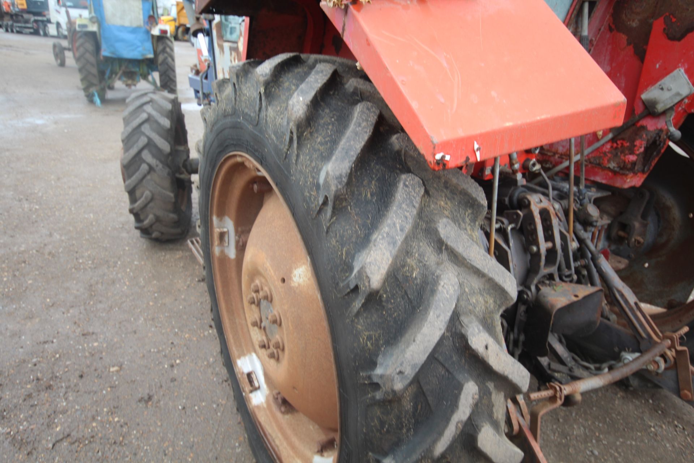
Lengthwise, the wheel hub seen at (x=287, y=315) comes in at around 0.6 meters.
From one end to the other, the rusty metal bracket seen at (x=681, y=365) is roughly 0.2 meters.
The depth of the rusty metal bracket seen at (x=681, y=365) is 1.7 meters.
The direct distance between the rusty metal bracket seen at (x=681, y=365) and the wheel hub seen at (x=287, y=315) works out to 1.2 meters.
